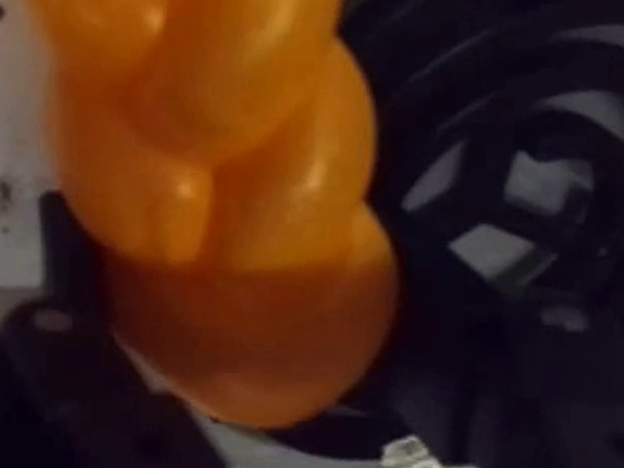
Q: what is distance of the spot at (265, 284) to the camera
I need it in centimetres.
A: 13.9
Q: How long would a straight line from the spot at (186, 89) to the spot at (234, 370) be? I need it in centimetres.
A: 3.7
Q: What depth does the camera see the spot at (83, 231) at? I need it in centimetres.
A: 14.5
